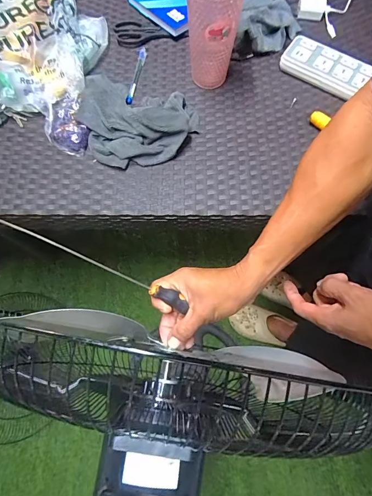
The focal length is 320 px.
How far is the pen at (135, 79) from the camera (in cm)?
67.1
